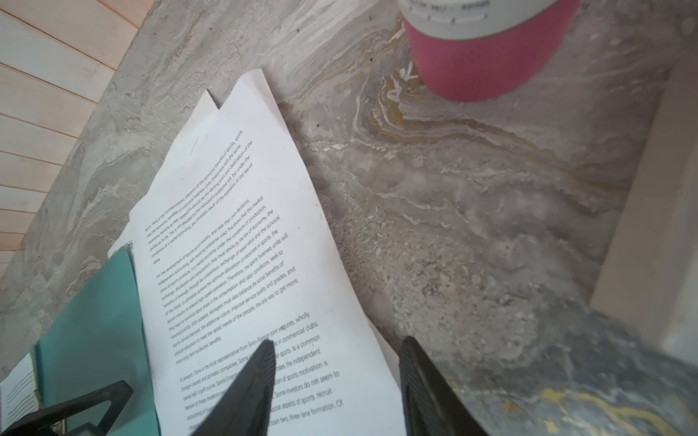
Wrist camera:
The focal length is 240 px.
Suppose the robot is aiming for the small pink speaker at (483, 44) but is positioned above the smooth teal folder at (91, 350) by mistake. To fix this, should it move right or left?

right

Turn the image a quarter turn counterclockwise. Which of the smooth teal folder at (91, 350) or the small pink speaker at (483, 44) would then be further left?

the small pink speaker

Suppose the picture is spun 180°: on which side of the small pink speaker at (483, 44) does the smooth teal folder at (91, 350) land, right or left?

right

